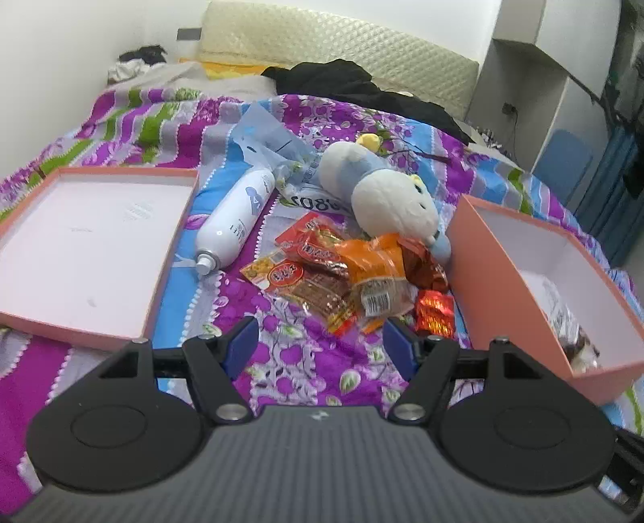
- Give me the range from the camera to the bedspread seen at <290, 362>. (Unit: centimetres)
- Approximately 28.5 centimetres
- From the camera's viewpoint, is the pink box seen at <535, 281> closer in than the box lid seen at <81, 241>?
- No
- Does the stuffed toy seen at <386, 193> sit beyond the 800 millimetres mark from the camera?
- No
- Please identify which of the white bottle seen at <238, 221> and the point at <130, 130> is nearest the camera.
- The white bottle seen at <238, 221>
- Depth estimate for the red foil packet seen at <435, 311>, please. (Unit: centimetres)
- Approximately 37.0 centimetres
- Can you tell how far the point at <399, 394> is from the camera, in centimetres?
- Approximately 25.3 centimetres
